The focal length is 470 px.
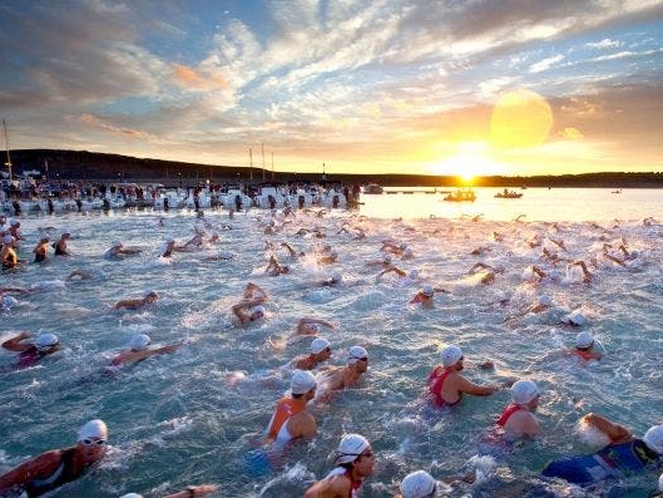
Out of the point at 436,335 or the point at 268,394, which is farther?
the point at 436,335

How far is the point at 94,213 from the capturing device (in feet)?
132

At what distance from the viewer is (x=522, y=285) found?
1367 cm

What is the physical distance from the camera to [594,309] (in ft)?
37.8

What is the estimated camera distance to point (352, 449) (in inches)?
166

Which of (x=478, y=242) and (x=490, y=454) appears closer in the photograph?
(x=490, y=454)

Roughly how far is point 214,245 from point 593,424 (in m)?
19.4

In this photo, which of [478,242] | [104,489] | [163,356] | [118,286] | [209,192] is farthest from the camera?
[209,192]

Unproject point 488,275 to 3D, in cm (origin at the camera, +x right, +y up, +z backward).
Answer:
(481, -81, -1413)

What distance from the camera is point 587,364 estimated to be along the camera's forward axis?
8.11m

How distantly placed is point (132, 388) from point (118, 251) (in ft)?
42.6

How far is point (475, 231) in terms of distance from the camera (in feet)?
93.6

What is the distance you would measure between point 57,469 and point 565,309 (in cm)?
1045

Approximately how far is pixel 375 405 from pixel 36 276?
13869 mm

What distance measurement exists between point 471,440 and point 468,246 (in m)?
17.1

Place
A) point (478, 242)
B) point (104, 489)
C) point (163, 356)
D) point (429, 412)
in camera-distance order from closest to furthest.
point (104, 489), point (429, 412), point (163, 356), point (478, 242)

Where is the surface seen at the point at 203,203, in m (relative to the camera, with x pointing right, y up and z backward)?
(-13.00, 4.61, -48.61)

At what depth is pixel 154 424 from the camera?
21.7 feet

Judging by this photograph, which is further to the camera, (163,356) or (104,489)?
(163,356)

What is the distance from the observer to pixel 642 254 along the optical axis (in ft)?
58.8

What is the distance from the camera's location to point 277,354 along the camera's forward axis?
29.3 ft

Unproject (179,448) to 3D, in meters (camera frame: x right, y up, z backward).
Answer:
(-1.90, -2.51, -6.02)

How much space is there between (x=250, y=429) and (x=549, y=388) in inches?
184
